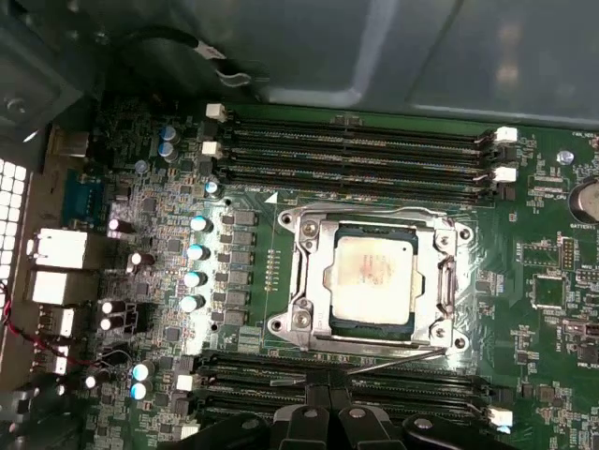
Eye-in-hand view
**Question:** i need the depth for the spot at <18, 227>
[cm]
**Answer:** Around 16 centimetres.

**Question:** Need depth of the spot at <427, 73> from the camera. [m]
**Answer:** Around 0.16 metres.

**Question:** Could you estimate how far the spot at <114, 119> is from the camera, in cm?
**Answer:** Around 21 centimetres.

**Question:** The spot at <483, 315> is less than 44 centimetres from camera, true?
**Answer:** Yes.

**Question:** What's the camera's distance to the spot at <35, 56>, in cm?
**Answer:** Around 13 centimetres.

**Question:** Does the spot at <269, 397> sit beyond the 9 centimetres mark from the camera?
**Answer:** Yes.

